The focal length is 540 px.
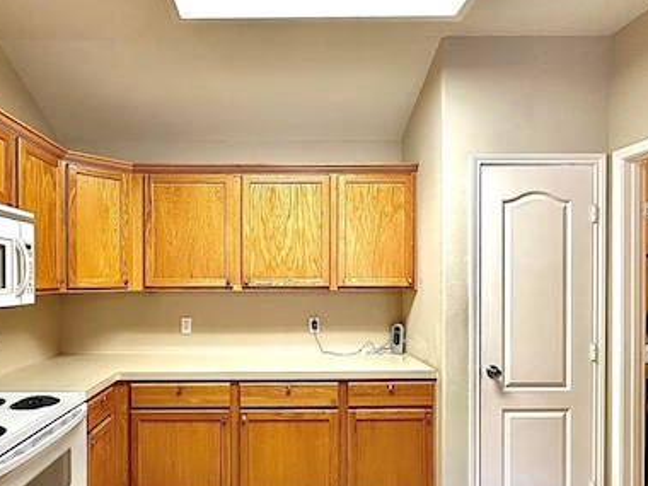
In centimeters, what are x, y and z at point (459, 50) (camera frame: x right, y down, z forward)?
(70, -100, 298)

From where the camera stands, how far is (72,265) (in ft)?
9.61

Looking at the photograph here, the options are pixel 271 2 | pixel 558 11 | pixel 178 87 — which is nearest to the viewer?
pixel 271 2

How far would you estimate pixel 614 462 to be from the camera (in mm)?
2860

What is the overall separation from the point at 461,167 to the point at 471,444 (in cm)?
147

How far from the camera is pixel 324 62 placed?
3.14 metres

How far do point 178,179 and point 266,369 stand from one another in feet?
4.46

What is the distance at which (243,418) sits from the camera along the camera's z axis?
2946 mm

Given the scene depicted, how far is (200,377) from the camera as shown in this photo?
2.94 metres

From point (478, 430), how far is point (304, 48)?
7.40 feet

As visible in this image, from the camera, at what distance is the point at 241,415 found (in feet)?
9.67

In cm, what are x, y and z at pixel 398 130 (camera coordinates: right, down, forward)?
(49, -76, 381)

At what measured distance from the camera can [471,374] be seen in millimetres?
2884

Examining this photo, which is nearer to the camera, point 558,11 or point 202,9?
point 202,9

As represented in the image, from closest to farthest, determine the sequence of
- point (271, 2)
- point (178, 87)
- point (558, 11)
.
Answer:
point (271, 2) < point (558, 11) < point (178, 87)

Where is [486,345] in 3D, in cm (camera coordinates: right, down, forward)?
(85, 55, 289)

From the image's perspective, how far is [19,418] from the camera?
1867 mm

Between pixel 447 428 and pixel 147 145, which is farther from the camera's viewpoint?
pixel 147 145

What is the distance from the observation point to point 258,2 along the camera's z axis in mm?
2138

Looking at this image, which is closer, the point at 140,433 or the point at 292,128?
the point at 140,433

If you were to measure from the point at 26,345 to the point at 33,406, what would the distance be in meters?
1.22

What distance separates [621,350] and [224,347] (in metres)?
2.37

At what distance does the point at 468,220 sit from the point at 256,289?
4.47 ft
